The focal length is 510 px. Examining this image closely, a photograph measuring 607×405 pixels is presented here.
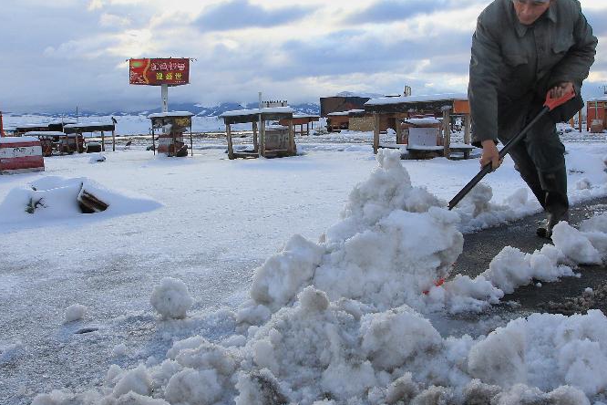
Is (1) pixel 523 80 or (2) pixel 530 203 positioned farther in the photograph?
(2) pixel 530 203

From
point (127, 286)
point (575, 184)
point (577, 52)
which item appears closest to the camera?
point (127, 286)

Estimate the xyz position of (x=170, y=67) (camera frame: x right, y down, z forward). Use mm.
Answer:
(-15654, -15958, 58674)

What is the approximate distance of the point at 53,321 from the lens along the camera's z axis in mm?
2125

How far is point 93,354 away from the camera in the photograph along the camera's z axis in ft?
5.88

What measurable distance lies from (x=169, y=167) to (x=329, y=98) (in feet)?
131

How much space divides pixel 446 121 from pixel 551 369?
10.4m

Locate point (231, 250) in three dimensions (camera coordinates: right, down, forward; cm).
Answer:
(-47, 31, 327)

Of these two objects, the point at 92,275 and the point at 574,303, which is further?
the point at 92,275

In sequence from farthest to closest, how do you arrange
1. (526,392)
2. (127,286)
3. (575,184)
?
1. (575,184)
2. (127,286)
3. (526,392)

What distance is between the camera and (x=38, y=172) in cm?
1150

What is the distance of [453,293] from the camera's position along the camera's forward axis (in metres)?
2.17

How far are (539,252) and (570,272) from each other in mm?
161

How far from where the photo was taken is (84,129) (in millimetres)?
22539

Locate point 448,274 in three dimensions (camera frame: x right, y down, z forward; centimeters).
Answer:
(69, 34, 243)

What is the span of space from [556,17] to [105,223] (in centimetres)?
370

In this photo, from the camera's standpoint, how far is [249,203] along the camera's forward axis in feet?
17.6

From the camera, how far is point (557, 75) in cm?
312

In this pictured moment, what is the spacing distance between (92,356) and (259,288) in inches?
25.6

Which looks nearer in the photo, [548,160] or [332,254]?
[332,254]

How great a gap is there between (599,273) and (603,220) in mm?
762

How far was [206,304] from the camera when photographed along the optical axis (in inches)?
88.6

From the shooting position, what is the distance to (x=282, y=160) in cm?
1296
